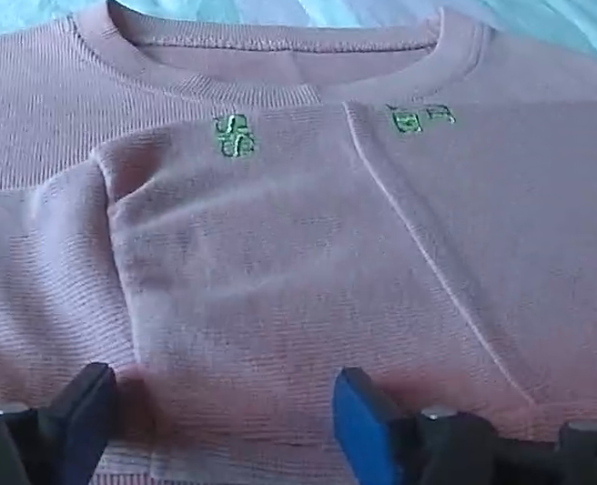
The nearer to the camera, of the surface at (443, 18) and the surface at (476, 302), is the surface at (476, 302).
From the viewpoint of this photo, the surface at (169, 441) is 0.152 m away.
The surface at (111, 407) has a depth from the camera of 0.144 m.
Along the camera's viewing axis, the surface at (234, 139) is 0.243 m out.
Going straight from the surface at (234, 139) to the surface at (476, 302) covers 0.104 m.
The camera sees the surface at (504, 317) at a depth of 0.197 m.
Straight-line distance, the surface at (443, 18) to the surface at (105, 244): 0.234 m.
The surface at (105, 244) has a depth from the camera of 0.196 m.
